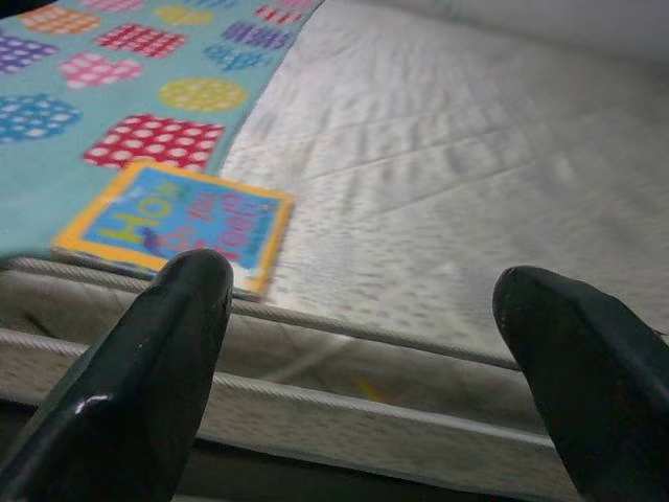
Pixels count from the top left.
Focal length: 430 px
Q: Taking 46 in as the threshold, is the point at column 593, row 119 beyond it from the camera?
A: No
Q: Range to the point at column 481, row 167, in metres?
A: 0.646 m
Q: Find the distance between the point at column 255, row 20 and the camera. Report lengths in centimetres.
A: 99.8 cm
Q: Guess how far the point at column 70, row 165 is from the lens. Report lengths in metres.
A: 0.477 m
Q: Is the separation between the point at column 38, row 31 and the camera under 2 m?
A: Yes
